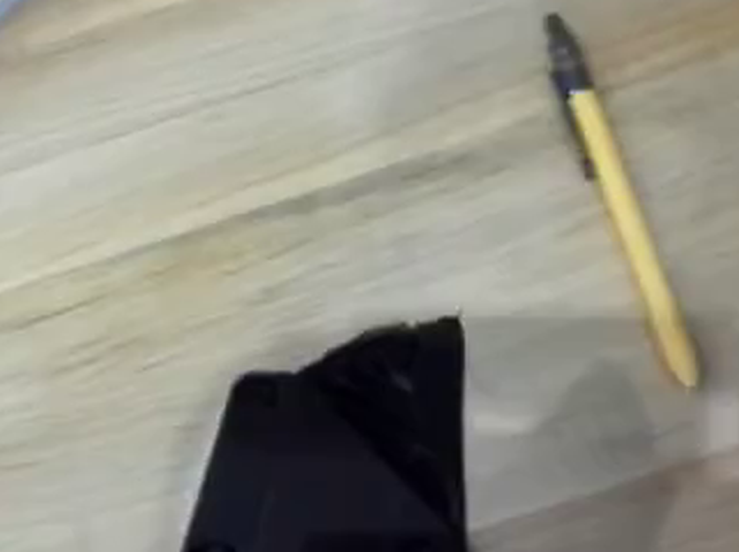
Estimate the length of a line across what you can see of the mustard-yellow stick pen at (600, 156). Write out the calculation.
Actual size ≈ 14.8 cm
Opposite edges: (547, 16), (689, 388)
Size in pixels = √((689 − 547)² + (388 − 16)²) = 398 px
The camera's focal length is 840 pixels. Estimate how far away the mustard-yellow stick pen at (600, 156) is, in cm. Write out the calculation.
Depth = focal length × actual size / size in pixels = 840 × 14.8 / 398 = 31.2 cm
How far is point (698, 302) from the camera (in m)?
0.30
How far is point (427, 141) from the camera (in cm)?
32.1
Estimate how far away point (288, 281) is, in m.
0.32
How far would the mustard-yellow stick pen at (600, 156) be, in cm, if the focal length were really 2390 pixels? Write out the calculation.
Depth = focal length × actual size / size in pixels = 2390 × 14.8 / 398 = 88.9 cm
